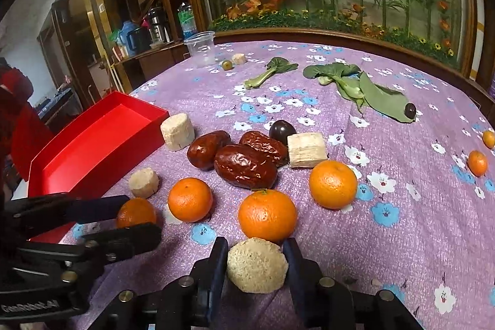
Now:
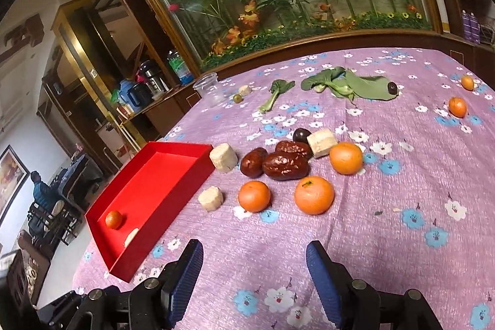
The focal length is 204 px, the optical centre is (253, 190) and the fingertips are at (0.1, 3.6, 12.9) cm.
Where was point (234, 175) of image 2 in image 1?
[182, 158]
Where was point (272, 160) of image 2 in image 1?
[228, 156]
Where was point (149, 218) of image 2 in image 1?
[75, 186]
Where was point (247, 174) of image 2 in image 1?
[194, 163]
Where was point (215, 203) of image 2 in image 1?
[144, 191]
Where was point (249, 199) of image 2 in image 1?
[180, 204]
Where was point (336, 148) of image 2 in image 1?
[322, 168]
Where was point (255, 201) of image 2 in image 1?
[188, 209]
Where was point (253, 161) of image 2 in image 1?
[205, 149]
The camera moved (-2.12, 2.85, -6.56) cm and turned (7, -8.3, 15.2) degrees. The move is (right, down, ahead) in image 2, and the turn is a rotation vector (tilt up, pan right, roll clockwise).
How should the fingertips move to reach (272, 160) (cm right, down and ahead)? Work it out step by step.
Match in image 1: (228, 156)
Lens distortion: small
Corrected for the turn = (228, 156) rotated by (-7, 8.3, -15.2) degrees = (253, 185)
Parallax in y = 185 - 160 = 25 px
Pixels from centre = 185 - 190 = -5 px
Depth = (focal length * move down - pixels from centre * move ahead) / parallax = (204 * 2.85 - (-5) * (-6.56)) / 25 = (581.4 - 32.8) / 25 = 548.6 / 25 = 21.9 cm
Right of the camera = (x - centre x) * depth / focal length = (272 - 253) * 21.9 / 204 = 2.0 cm
Down from the camera = (y - centre y) * depth / focal length = (160 - 190) * 21.9 / 204 = -3.2 cm
Offset = (right, down, depth) - fingertips = (2.0, -3.2, 21.9) - (0.1, 3.6, 12.9) = (1.9, -6.8, 9.0) cm
Between the fingers? no
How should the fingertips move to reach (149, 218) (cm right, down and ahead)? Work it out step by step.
Match in image 1: (75, 186)
Lens distortion: too large to triangulate
Estimated depth ≈ 23.5 cm
Right of the camera ≈ -13.4 cm
Down from the camera ≈ 3.6 cm
Offset = (right, down, depth) - fingertips = (-13.4, 3.6, 23.5) - (0.1, 3.6, 12.9) = (-13.5, 0.0, 10.6) cm
Between the fingers? no
